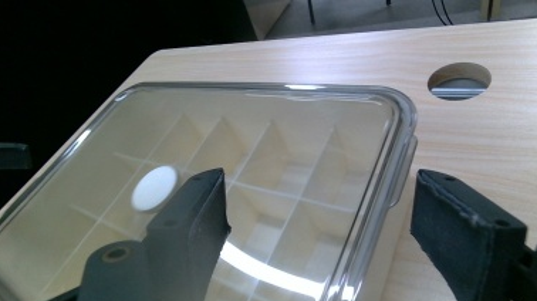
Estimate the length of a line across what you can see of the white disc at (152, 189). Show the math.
Physical span ≈ 3.5 cm
Opposite edges: (134, 208), (173, 169)
Span in pixels = √((173 - 134)² + (208 - 169)²) = 55 px
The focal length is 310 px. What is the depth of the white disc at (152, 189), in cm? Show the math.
Distance from the camera = focal length × physical span / span in pixels = 310 × 3.5 / 55 = 19.7 cm
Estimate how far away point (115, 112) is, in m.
0.311
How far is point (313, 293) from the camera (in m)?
0.203
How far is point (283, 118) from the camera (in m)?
0.244
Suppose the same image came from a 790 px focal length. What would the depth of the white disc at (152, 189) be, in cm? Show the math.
Distance from the camera = focal length × physical span / span in pixels = 790 × 3.5 / 55 = 50.3 cm
